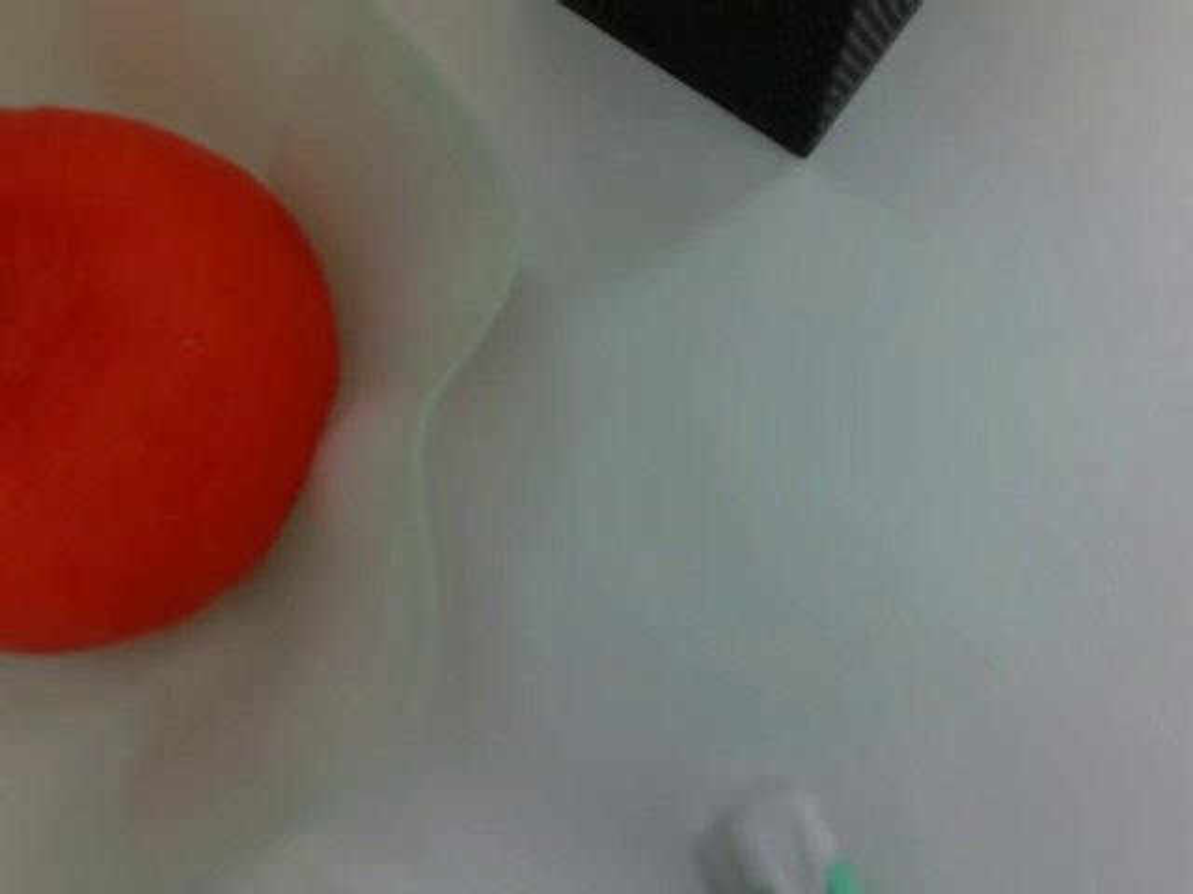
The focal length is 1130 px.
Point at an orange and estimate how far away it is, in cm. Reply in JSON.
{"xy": [131, 373], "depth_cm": 16.4}
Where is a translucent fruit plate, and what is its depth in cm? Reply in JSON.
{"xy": [379, 429], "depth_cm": 16.1}
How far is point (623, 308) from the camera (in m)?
0.22
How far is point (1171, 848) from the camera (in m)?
0.19
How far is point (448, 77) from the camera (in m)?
0.23
